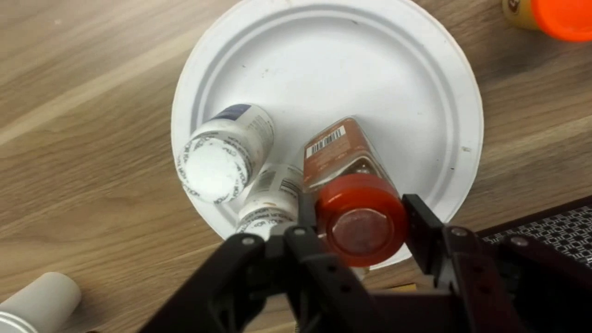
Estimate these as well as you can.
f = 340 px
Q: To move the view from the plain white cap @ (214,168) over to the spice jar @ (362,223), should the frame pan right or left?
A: Right
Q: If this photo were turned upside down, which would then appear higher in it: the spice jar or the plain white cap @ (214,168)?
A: The spice jar
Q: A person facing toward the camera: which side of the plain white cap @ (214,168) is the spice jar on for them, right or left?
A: Left
